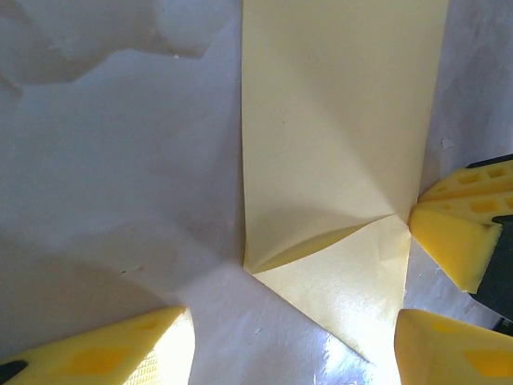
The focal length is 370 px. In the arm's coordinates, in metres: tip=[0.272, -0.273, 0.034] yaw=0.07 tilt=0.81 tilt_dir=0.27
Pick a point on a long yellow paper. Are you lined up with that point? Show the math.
Long yellow paper: pixel (344, 40)
Where the gripper would land if lowered vertically: (245, 294)
Error right in the picture ≈ 0.038 m
Error up in the picture ≈ 0.072 m
Picture right, in the arm's axes = (cos(yaw), sin(yaw)) = (cos(0.07), sin(0.07)) = (0.998, 0.070)
Picture up, in the arm's axes = (-sin(yaw), cos(yaw)) = (-0.070, 0.998)
Move = error right * picture right + error up * picture up = 0.038 * (0.998, 0.070) + 0.072 * (-0.070, 0.998) = (0.033, 0.075) m
Target = tip + move = (0.272, -0.273) + (0.033, 0.075) = (0.305, -0.198) m
Distance to move = sqrt(0.033^2 + 0.075^2) = 0.082 m
Lined up (within 0.02 m)? 0.082 >= 0.02, so no
